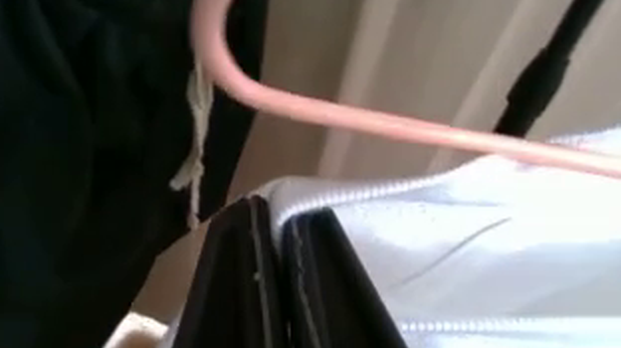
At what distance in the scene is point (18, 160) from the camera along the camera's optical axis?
25.6 cm

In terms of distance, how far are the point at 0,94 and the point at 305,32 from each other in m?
0.557

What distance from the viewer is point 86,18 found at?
0.926ft

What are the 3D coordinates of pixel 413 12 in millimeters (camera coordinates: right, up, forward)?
(116, 188, 809)

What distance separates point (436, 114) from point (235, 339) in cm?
91.3

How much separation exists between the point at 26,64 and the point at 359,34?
584 millimetres

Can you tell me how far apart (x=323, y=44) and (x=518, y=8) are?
251mm

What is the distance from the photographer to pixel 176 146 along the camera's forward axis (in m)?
0.403

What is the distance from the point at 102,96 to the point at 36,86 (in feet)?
0.154

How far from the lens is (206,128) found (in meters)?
0.424

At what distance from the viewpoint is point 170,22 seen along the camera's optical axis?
313 millimetres

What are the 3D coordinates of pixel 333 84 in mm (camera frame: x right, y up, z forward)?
(25, 113, 858)

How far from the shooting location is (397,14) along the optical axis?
803mm

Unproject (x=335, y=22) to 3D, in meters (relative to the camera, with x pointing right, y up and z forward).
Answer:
(0.024, 0.173, 0.779)

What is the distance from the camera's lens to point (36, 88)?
26.3 cm

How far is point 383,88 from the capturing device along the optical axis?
90.1cm

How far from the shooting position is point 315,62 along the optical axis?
81.8 centimetres
